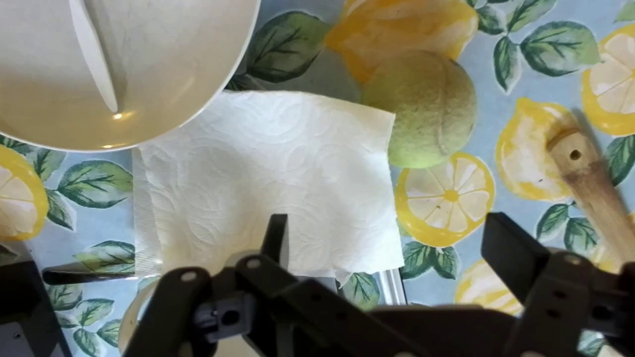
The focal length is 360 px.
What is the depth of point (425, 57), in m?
0.191
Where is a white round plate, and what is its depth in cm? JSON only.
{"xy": [168, 85], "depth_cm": 22.5}
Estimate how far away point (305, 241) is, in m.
0.272
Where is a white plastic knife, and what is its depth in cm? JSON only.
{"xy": [95, 57], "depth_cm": 22.2}
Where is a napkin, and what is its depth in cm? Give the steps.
Position in the image: (273, 184)
Opposite edges: (134, 186), (392, 186)
Apparent size = 392 - 134 = 258 px
Actual size ≈ 18.1 cm
Distance = focal length × actual size / apparent size = 360 × 18.1 / 258 = 25.3 cm
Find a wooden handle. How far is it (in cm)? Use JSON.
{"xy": [595, 189], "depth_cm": 25.9}
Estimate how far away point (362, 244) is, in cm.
26.5
